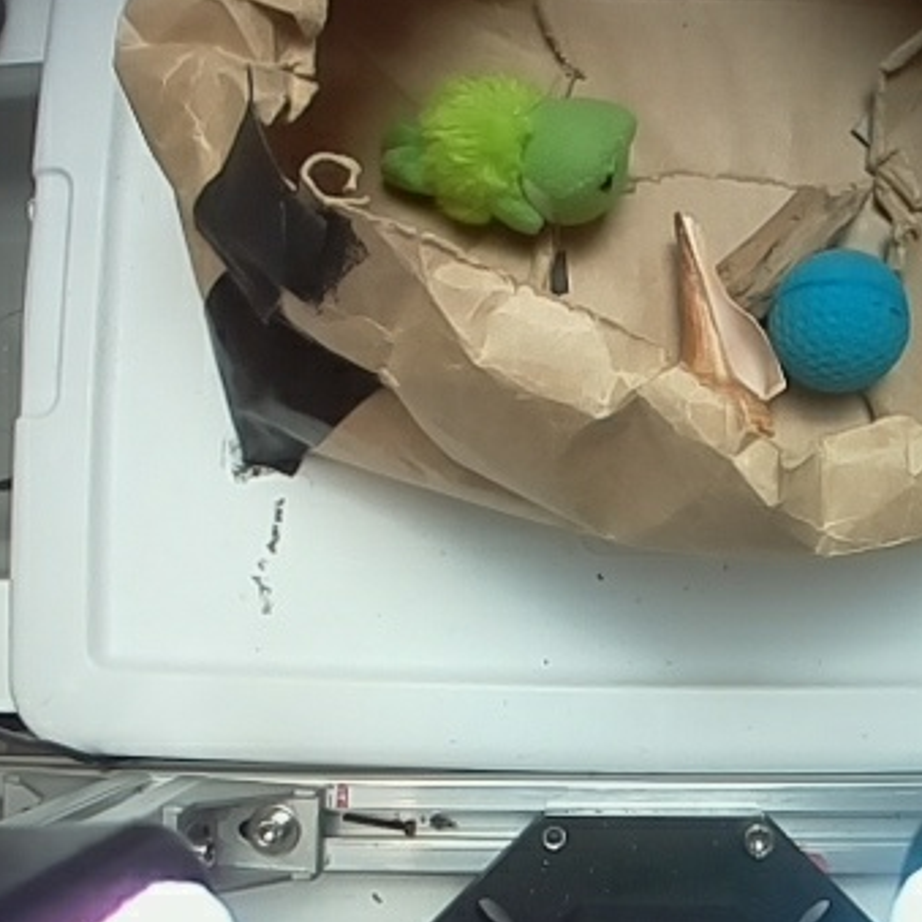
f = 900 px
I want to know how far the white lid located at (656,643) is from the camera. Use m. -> Around 0.281 m
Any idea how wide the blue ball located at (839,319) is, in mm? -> Around 40 mm
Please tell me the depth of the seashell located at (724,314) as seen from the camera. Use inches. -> Around 10.6 in
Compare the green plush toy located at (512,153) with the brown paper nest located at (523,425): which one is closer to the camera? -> The brown paper nest
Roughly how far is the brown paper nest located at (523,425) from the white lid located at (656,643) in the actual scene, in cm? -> Around 12.0 cm
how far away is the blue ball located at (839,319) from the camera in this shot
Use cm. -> Around 24.8 cm
